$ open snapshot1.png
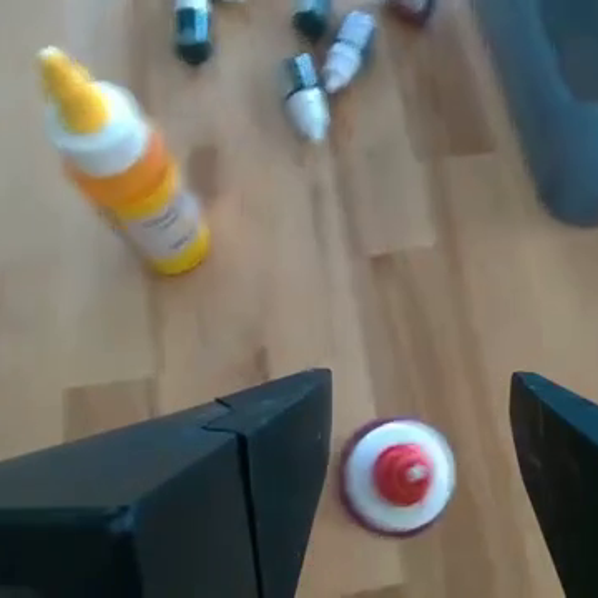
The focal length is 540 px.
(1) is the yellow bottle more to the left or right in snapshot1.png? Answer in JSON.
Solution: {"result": "left"}
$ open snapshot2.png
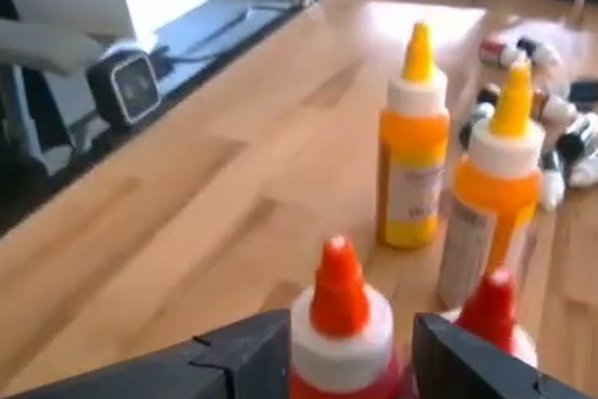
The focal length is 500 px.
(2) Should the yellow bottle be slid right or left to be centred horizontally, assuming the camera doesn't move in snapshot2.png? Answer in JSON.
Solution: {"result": "left"}
